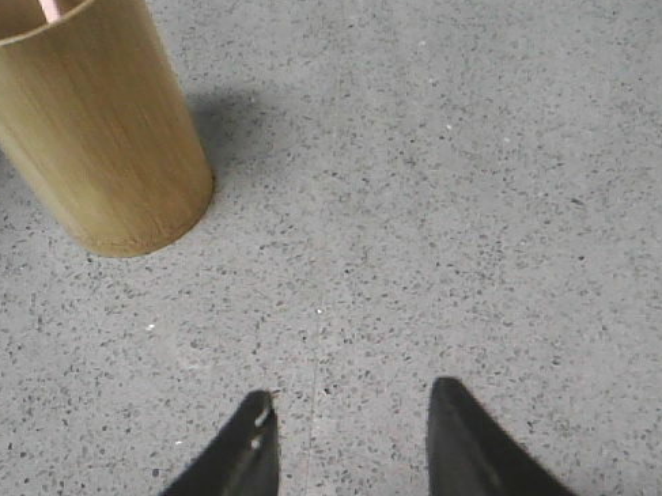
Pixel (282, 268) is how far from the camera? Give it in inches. 12.6
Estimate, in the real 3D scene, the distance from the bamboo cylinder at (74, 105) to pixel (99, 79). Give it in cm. 1.4
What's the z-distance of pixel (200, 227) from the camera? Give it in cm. 34.1
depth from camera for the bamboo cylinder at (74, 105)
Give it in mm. 256
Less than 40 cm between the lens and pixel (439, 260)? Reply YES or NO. YES
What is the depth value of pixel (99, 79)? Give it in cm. 25.5
